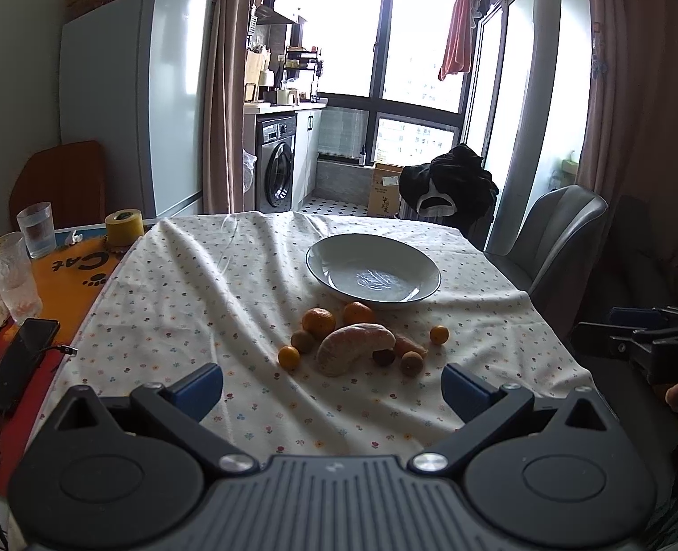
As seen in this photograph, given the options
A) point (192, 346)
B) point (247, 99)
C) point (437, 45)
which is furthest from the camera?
point (437, 45)

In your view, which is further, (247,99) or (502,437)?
(247,99)

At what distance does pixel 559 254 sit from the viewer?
95.6 centimetres

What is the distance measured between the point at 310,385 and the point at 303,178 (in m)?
2.580

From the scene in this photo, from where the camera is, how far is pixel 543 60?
101.0 cm

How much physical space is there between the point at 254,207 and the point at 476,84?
6.815ft

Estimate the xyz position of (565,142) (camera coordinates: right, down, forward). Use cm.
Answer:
(105.2, -62.4, 118.3)

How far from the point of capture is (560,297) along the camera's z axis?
3.830ft

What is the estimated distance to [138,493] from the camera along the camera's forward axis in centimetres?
4.2

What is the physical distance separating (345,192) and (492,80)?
1.726 metres

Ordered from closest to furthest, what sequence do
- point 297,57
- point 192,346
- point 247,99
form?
point 192,346 < point 247,99 < point 297,57

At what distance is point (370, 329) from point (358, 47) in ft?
10.027

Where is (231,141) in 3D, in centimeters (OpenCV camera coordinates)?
(-48.2, -60.9, 135.1)

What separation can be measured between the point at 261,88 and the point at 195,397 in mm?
2486

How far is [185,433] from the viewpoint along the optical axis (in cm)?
6.5

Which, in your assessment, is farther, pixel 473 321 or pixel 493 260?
pixel 493 260

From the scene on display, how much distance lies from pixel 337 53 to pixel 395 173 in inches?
51.79

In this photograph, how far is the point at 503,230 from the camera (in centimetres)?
145.6

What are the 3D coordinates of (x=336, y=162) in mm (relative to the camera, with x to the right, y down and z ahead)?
(-19, -1076, 3019)

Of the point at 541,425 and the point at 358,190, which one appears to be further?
the point at 358,190

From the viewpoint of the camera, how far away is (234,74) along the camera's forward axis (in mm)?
1202

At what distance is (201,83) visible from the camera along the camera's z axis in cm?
109.9

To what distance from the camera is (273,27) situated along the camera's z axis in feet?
7.876
